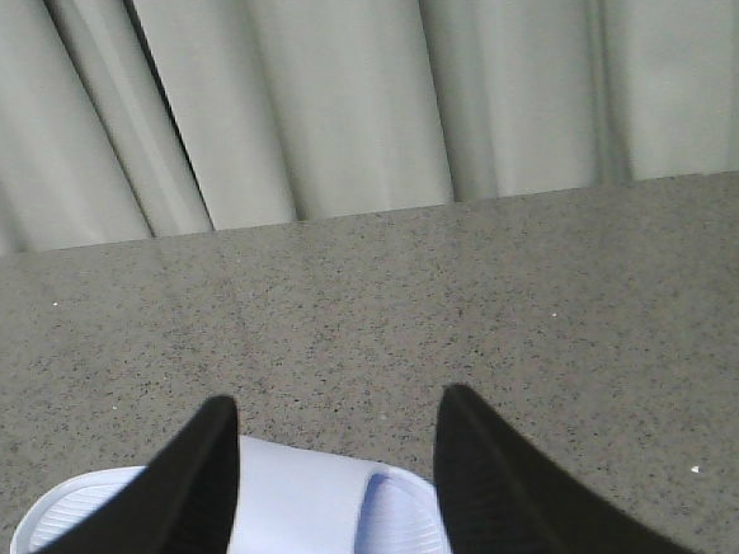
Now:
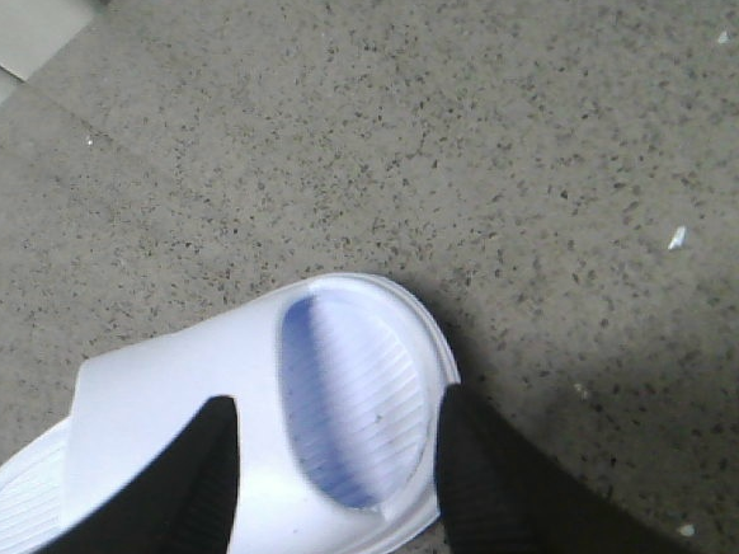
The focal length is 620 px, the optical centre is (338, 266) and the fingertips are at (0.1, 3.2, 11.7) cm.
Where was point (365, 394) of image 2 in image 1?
out of view
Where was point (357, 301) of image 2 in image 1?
[418, 495]
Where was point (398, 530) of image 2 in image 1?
out of view
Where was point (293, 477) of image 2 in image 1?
out of view
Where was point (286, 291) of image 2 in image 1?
[372, 463]
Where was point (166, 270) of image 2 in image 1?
[272, 408]
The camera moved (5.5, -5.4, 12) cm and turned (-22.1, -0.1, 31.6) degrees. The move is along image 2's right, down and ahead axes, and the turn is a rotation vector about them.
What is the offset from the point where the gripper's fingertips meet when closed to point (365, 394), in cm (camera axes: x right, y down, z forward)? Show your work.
Same point in image 1: out of view, so can't triangulate
Depth ≈ 19.9 cm
Right of the camera = (x - centre x) · depth / focal length = (365 - 338) · 19.9 / 620 = 0.9 cm
Down from the camera = (y - centre y) · depth / focal length = (394 - 266) · 19.9 / 620 = 4.1 cm
From the fingertips = (right, down, depth) - fingertips = (0.9, 4.1, 19.9) - (0.1, 3.2, 11.7) = (0.8, 0.9, 8.2) cm
Between the fingers? no
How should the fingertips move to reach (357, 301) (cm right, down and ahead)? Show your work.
Same point in image 1: (418, 495)
Lens distortion: small
Corrected for the turn = (418, 495) rotated by (22.1, 0.1, -31.6) degrees = (455, 186)
Parallax in y = 186 - 301 = -115 px
Pixels from centre = 186 - 266 = -80 px
Depth = (focal length · move down - pixels from centre · move ahead) / parallax = (620 · (-5.4) - (-80) · 12) / (-115) = (-3348 - (-960)) / (-115) = -2388 / (-115) = 20.8 cm
Right of the camera = (x - centre x) · depth / focal length = (357 - 338) · 20.8 / 620 = 0.6 cm
Down from the camera = (y - centre y) · depth / focal length = (301 - 266) · 20.8 / 620 = 1.2 cm
From the fingertips = (right, down, depth) - fingertips = (0.6, 1.2, 20.8) - (0.1, 3.2, 11.7) = (0.5, -2.0, 9.1) cm
Between the fingers? no
